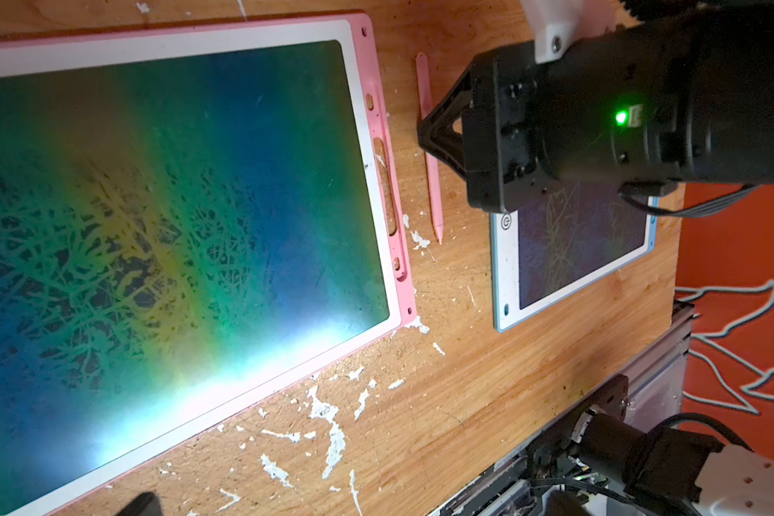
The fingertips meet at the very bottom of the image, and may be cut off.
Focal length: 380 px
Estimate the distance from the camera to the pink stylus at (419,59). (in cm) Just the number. 25.2
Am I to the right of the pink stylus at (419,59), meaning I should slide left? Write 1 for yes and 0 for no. 0
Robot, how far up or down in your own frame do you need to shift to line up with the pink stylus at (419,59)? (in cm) 10.6 up
